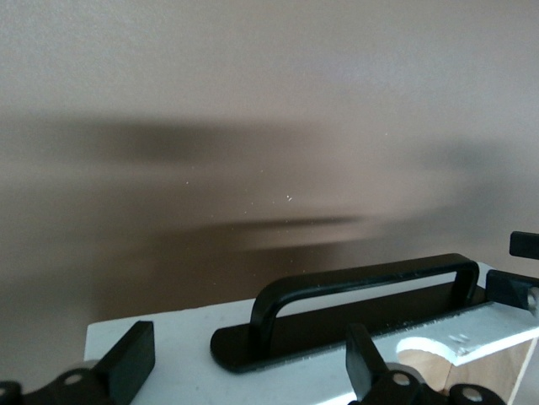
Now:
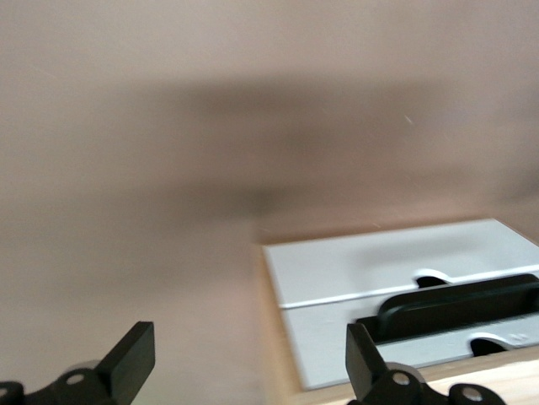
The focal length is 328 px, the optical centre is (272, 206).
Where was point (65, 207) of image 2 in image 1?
out of view
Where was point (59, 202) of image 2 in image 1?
out of view
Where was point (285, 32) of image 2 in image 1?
[128, 114]
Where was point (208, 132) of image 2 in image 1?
[10, 232]
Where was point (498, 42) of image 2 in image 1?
[368, 146]
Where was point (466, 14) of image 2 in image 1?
[337, 117]
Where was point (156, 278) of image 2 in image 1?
out of view
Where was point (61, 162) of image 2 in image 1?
out of view
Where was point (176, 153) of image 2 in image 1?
out of view
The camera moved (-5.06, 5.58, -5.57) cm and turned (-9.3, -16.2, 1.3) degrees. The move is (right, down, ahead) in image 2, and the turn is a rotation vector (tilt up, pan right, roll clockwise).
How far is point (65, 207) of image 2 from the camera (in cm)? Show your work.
In image 1: out of view, so can't triangulate
Depth ≈ 33.4 cm
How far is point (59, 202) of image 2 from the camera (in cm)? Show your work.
In image 1: out of view, so can't triangulate
Depth ≈ 33.0 cm
